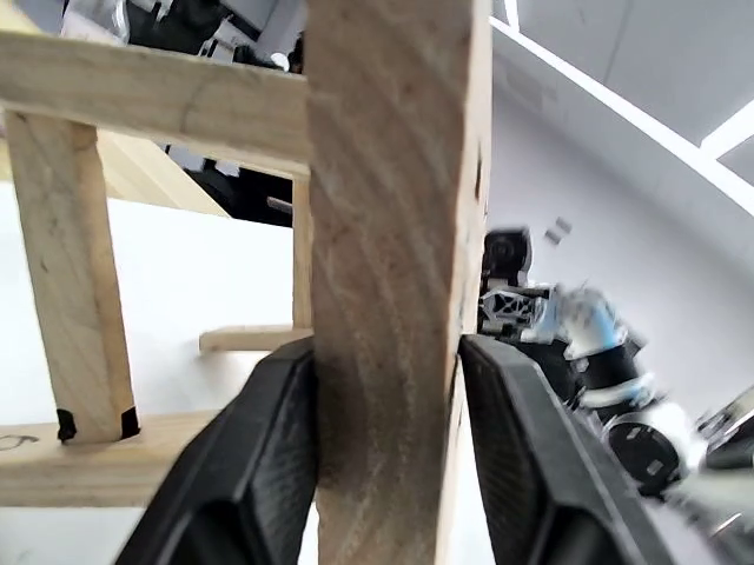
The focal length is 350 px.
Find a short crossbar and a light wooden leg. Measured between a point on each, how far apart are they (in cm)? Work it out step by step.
Short crossbar: pixel (59, 270), depth: about 10.8 cm
Light wooden leg: pixel (140, 94), depth: about 9.0 cm
Gap across the image: about 5.6 cm
Depth gap = 10.8 - 9.0 = 1.8 cm
Total distance = sqrt(gap across the image^2 + depth gap^2) = sqrt(5.6^2 + 1.8^2) = 5.9 cm
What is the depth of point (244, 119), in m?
0.089
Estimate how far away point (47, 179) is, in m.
0.102
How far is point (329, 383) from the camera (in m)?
0.077
